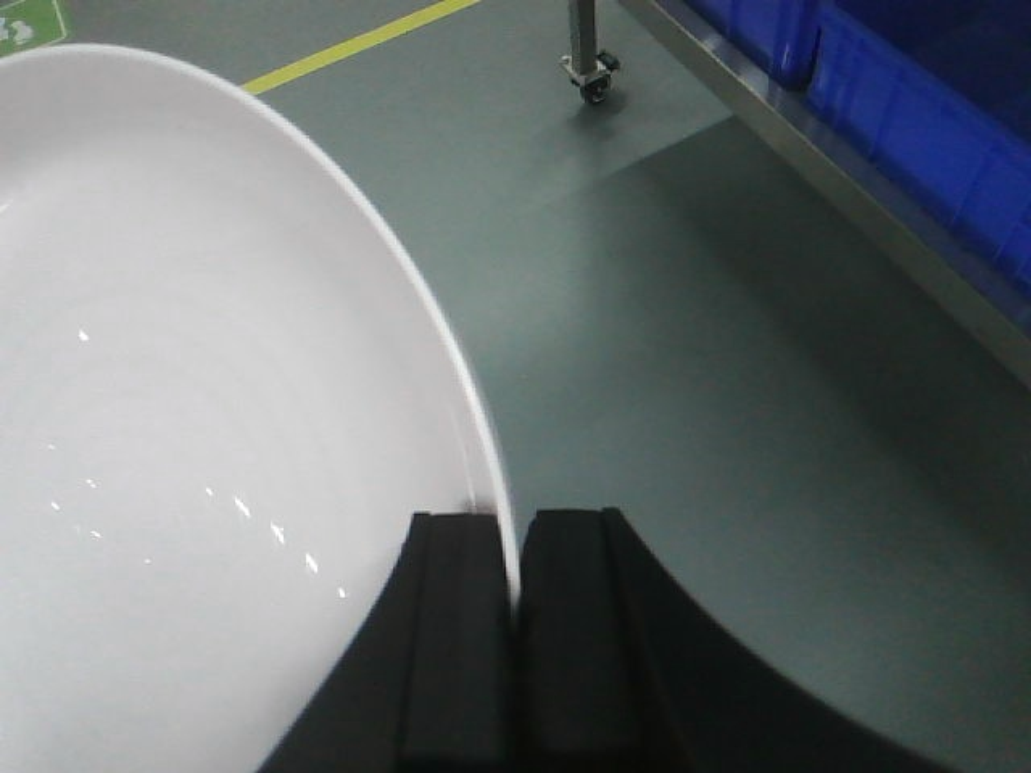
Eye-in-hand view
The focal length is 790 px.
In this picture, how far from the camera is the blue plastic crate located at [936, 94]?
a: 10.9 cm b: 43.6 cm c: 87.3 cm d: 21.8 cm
c

